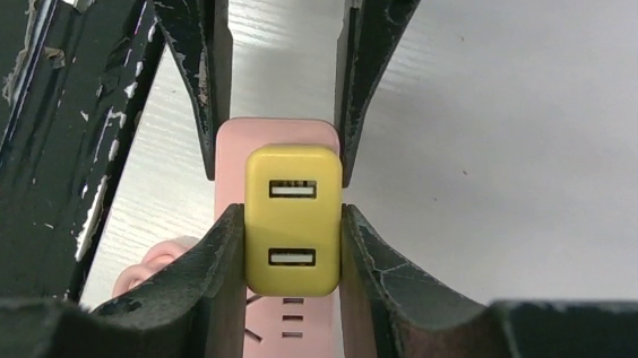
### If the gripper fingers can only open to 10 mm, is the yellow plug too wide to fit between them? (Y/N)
Y

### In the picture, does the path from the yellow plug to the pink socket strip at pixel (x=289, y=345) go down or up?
Down

